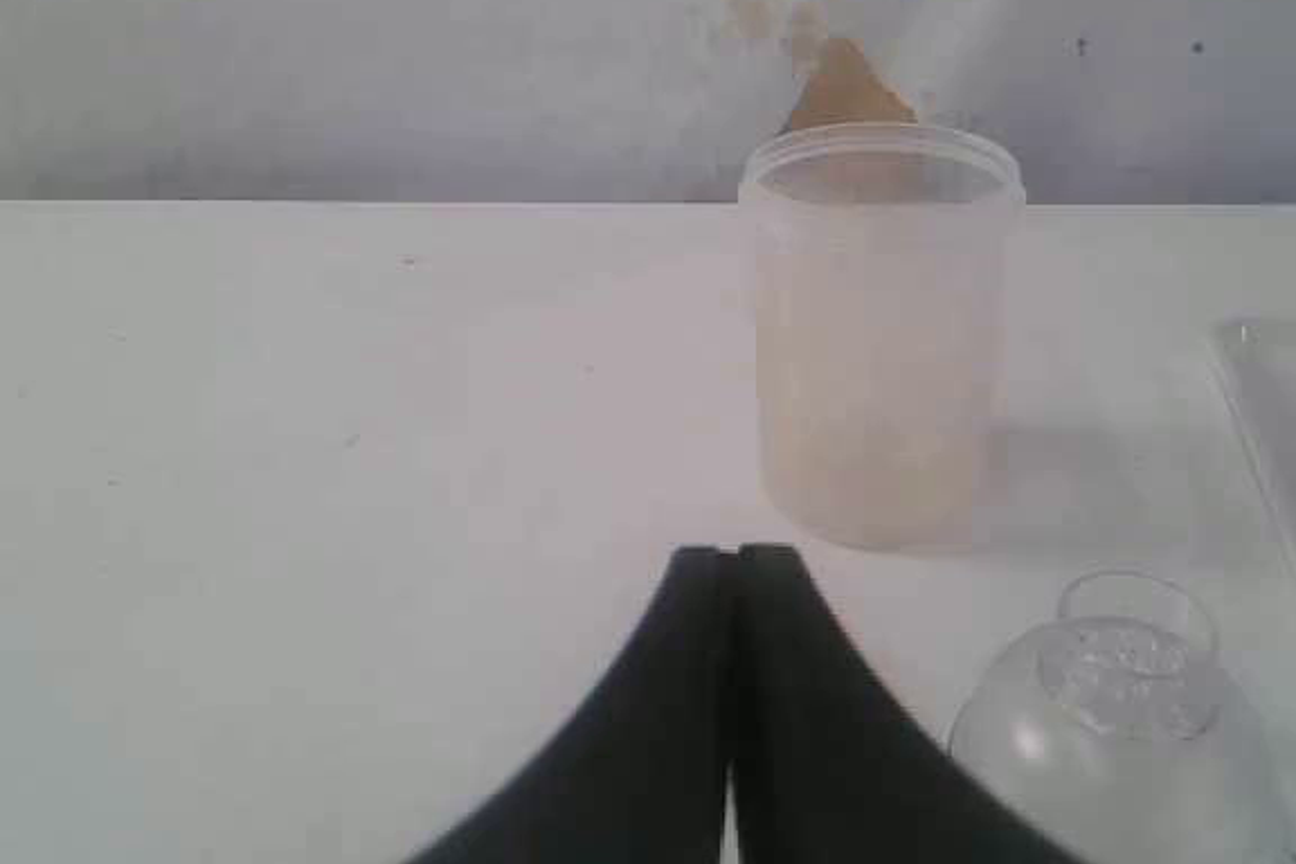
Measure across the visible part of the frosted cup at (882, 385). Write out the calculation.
Actual size ≈ 16.0 cm
Opposite edges: (882, 124), (882, 547)
Apparent size = 547 - 124 = 423 px
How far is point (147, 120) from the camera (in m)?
0.785
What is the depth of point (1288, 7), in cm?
68.9
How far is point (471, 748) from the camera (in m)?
0.340
